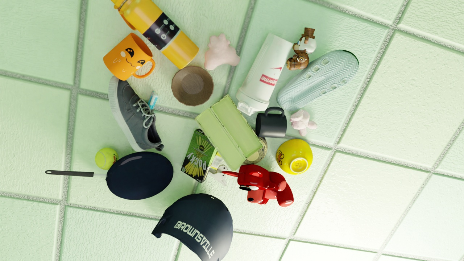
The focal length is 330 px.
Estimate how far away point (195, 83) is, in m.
0.906
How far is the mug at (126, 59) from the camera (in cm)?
85.6
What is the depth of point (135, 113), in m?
0.861
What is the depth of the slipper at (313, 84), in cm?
93.5
